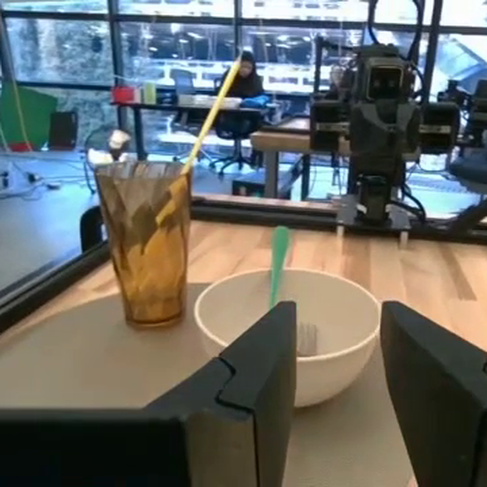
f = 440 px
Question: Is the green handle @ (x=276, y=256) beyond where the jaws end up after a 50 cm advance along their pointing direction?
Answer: No.

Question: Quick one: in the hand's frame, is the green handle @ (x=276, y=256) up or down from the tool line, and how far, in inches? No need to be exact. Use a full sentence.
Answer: For the arm to point straight at the green handle @ (x=276, y=256), its up/down shift in the end effector's frame is 4 in down.

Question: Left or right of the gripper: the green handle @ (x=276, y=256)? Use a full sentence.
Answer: To bring the tool in line with the green handle @ (x=276, y=256), nudge it left.

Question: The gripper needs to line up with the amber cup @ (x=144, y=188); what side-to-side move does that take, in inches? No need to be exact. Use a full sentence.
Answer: The left/right gap between the gripper fingers and the amber cup @ (x=144, y=188) measures 6 in left.

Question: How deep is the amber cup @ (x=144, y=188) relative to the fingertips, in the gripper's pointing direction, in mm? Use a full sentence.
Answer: The forward distance from the fingertips along the tool axis to the amber cup @ (x=144, y=188) is 287 mm.

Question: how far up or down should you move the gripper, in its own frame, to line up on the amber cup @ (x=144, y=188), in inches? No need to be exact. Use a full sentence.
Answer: The gripper's vertical error to the amber cup @ (x=144, y=188), expressed in its own frame, is 1 in down.

